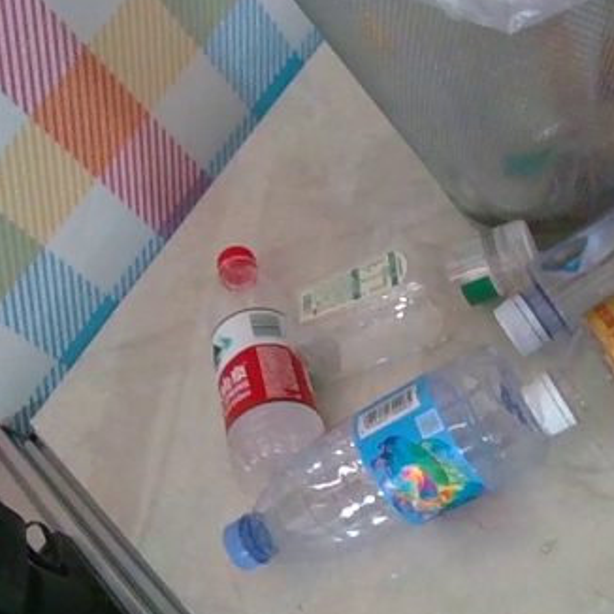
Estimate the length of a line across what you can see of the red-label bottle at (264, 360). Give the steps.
True size ≈ 5.4 cm
Edges: (218, 375), (295, 351)
Apparent size = √((295 - 218)² + (375 - 351)²) = 81 px
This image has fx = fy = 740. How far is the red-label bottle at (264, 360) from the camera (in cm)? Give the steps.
Depth = focal length · true size / apparent size = 740 · 5.4 / 81 = 49.3 cm
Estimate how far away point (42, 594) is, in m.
0.478
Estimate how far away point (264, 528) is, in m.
0.444
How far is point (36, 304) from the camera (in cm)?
75.6
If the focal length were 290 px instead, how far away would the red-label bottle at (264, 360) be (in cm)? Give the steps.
Depth = focal length · true size / apparent size = 290 · 5.4 / 81 = 19.3 cm
